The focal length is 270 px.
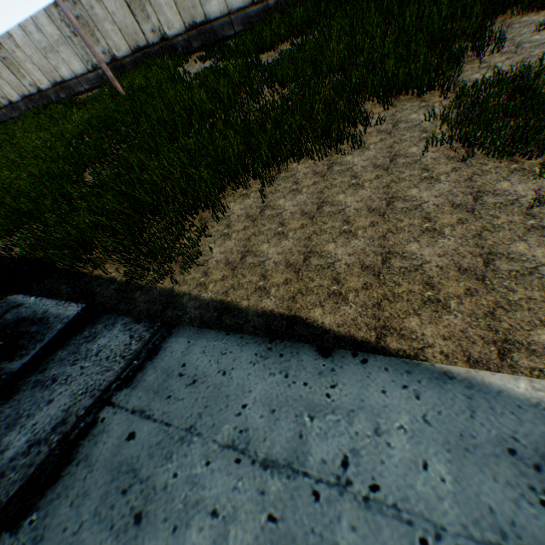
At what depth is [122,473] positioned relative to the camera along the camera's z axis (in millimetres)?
2346

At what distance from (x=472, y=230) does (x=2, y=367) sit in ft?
20.7

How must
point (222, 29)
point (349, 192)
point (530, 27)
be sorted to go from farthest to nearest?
point (222, 29)
point (530, 27)
point (349, 192)

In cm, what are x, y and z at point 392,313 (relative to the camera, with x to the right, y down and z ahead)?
(128, 44, 290)

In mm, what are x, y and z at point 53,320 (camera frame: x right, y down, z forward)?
(-3448, 757, 4285)

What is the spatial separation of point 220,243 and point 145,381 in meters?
2.28

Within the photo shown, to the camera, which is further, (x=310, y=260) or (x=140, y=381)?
(x=310, y=260)

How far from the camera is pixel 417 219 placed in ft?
11.5

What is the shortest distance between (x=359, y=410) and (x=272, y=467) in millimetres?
843

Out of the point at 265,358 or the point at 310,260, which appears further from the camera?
the point at 310,260

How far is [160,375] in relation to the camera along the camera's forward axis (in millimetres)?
3111

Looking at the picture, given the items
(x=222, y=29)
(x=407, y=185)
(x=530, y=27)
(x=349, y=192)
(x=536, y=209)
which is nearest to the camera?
(x=536, y=209)

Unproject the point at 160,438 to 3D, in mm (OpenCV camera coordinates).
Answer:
(-1035, 1531, 2520)

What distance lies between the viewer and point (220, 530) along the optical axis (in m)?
1.89

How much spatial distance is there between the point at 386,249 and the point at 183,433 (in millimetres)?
2981

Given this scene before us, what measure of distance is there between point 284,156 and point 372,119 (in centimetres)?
184

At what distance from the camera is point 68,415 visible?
9.68 ft

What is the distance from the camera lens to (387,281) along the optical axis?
314 centimetres

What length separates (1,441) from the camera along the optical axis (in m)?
2.88

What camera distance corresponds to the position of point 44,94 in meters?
18.3

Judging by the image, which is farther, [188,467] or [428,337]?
[428,337]

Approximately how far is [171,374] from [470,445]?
2.81 meters

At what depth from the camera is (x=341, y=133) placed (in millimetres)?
4957
